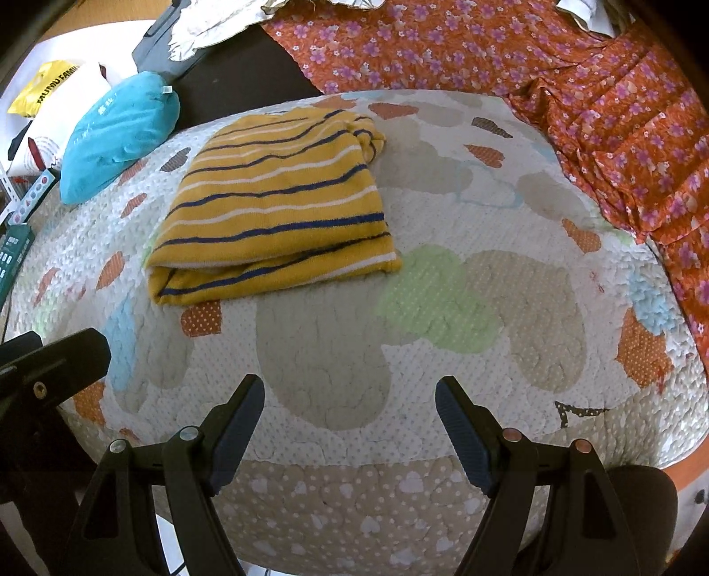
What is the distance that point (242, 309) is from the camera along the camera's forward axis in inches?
7.74

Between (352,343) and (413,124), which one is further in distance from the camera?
(413,124)

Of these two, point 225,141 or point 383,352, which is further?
point 225,141

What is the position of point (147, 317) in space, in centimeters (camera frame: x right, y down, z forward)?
(-18.5, 1.1, 20.0)

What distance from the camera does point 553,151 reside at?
0.32m

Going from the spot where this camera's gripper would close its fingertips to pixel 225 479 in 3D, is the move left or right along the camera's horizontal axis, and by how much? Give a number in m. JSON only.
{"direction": "left", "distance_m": 0.039}

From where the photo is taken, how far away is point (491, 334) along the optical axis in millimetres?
176

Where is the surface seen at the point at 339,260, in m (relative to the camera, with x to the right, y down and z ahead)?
(-0.007, -0.032, 0.194)

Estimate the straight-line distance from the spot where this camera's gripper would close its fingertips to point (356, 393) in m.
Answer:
0.04

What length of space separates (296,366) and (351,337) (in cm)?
4.1

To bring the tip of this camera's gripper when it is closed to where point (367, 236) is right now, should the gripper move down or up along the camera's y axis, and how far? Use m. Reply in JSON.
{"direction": "up", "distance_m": 0.086}

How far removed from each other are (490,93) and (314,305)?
630mm

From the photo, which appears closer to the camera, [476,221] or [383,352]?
[383,352]

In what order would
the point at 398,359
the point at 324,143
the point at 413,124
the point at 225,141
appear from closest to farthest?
the point at 398,359, the point at 324,143, the point at 225,141, the point at 413,124

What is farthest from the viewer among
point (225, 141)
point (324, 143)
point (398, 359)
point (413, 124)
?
point (413, 124)

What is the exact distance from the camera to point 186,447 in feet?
0.20

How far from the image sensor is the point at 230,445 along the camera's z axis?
0.245 feet

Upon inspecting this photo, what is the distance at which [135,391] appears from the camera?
0.546 feet

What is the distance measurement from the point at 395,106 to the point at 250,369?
479 millimetres

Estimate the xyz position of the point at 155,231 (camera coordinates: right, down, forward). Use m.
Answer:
(-0.242, -0.091, 0.268)

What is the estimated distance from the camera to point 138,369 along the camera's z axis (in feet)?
0.57

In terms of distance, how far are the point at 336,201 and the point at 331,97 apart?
45.1cm

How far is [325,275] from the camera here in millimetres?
194

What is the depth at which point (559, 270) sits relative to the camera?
197 millimetres

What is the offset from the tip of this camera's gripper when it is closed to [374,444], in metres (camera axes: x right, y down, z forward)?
(0.013, 0.046, 0.017)

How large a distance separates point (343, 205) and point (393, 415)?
0.474 ft

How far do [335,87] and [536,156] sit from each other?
0.44 meters
